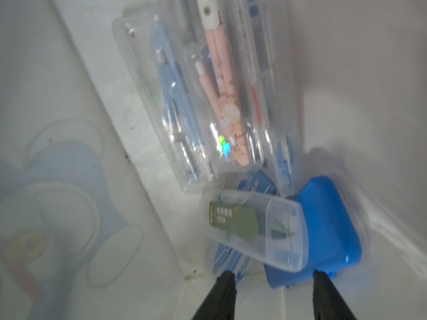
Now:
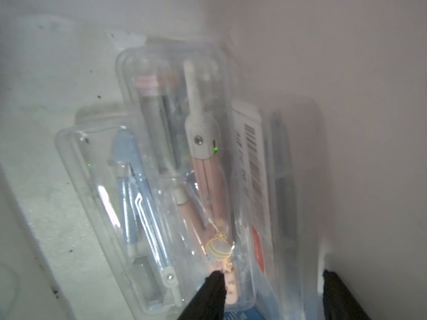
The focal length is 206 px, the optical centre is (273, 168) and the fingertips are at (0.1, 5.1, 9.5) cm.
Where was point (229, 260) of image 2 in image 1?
[239, 123]
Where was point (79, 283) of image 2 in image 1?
[141, 155]
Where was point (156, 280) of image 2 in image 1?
[192, 156]
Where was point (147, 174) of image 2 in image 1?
[176, 56]
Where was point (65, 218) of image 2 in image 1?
[126, 101]
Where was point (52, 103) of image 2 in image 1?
[105, 2]
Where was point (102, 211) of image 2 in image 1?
[149, 95]
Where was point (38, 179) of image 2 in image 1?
[105, 69]
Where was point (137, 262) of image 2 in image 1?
[178, 140]
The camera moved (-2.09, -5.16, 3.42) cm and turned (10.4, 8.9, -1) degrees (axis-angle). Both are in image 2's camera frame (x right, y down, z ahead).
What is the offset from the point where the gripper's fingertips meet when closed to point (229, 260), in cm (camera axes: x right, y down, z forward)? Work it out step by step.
Same point in image 1: (239, 123)
Lens distortion: small, but non-square pixels can throw off triangulation
Depth by eye ≈ 11.9 cm
Right of the camera ≈ -2.6 cm
Down from the camera ≈ 5.0 cm
From the fingertips = (right, down, depth) - fingertips = (-2.6, 5.0, 11.9) - (0.1, 5.1, 9.5) = (-2.7, -0.1, 2.4) cm
Would the fingertips close on that exact spot? no
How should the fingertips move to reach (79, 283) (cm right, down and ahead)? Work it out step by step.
Same point in image 1: (141, 155)
Lens distortion: small, but non-square pixels can throw off triangulation
Depth by eye ≈ 13.7 cm
Right of the camera ≈ -13.0 cm
Down from the camera ≈ 7.2 cm
From the fingertips = (right, down, depth) - fingertips = (-13.0, 7.2, 13.7) - (0.1, 5.1, 9.5) = (-13.1, 2.1, 4.2) cm
Would the fingertips close on that exact spot? no
